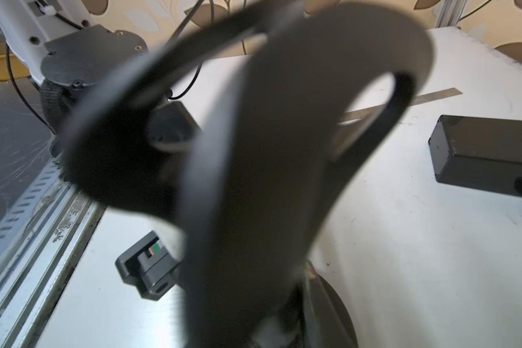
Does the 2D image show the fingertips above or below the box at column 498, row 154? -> In the 2D image, the fingertips are below the box at column 498, row 154.
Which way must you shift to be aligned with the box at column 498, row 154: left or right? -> Right, judging by the image.
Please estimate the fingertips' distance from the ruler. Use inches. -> The gap is 16.6 inches.
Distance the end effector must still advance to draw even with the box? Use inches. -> About 5.5 inches.
